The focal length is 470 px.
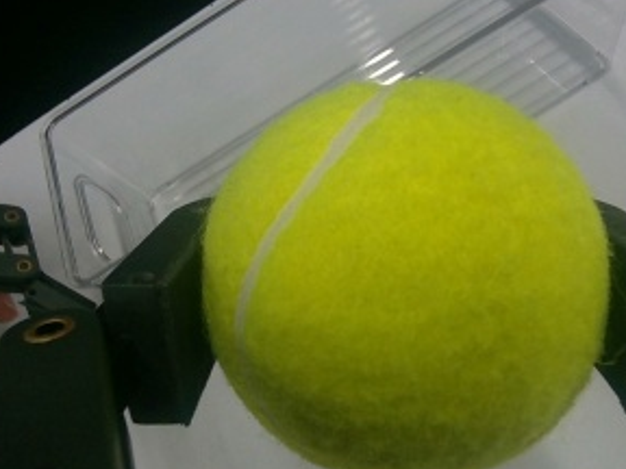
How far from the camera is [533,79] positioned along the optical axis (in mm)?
234

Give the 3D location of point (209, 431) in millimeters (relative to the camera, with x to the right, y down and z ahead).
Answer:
(-47, 91, 224)

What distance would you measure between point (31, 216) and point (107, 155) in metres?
0.10

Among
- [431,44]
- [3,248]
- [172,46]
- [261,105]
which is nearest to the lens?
[3,248]

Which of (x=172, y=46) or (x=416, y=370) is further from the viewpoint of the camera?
(x=172, y=46)

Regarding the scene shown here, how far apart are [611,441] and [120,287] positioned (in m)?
0.18

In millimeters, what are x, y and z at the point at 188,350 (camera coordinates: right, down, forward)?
(-20, 19, 81)

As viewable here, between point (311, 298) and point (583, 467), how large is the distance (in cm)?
15.8

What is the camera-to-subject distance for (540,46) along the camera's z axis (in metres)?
0.24

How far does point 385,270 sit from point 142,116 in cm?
23.1

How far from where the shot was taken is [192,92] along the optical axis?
0.877ft

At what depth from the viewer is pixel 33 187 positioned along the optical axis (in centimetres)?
33.9

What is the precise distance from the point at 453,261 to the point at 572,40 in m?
0.23

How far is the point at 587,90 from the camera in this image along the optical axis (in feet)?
0.73

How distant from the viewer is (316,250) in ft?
0.22

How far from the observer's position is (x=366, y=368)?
0.214ft

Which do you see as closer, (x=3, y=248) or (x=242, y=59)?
(x=3, y=248)

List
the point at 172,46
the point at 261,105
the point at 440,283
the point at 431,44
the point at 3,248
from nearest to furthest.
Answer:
the point at 440,283 → the point at 3,248 → the point at 172,46 → the point at 431,44 → the point at 261,105

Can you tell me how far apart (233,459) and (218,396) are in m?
0.03

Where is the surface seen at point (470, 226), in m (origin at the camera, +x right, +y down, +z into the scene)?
(0.022, -0.001, 0.064)

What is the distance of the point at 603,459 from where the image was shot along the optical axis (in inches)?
6.33

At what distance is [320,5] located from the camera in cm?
28.7
